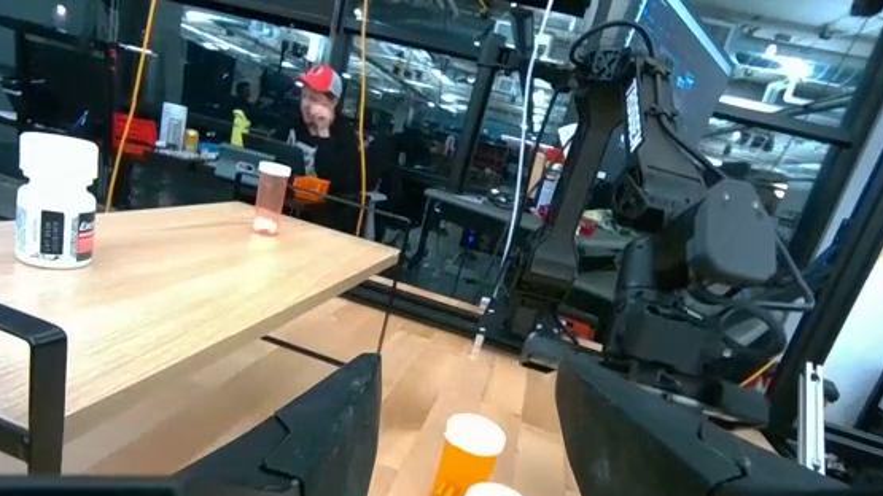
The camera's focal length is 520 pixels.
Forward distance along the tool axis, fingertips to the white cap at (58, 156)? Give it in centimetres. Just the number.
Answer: 17.2
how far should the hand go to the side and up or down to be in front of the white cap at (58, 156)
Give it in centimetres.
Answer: 19.8 left; 3.1 up
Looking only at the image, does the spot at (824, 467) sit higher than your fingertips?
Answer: no
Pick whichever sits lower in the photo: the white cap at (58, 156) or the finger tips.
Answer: the finger tips
